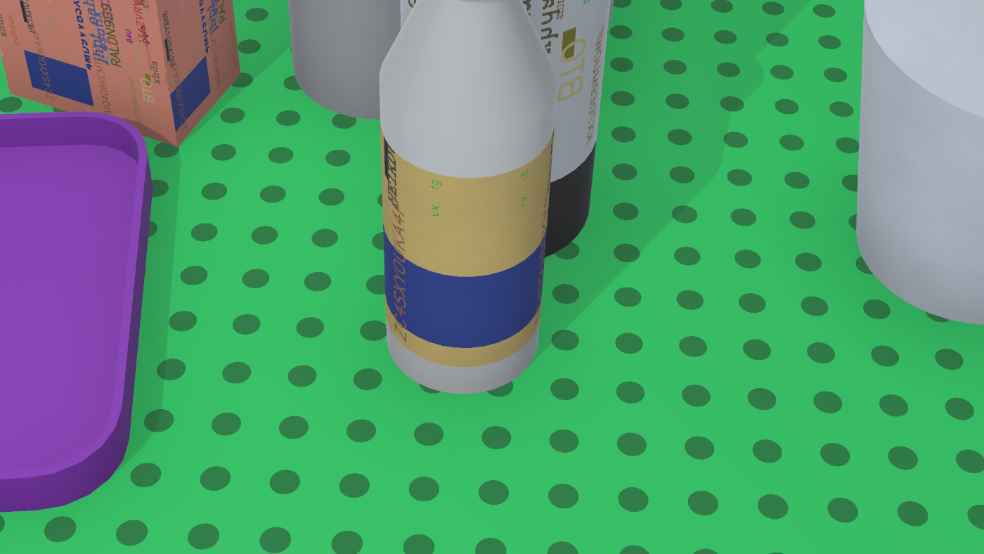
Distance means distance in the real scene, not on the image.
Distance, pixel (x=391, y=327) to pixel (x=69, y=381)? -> 117 mm
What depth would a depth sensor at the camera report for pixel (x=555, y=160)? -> 585 mm
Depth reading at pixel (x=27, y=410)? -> 556 mm
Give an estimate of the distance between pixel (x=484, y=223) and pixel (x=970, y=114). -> 164 mm
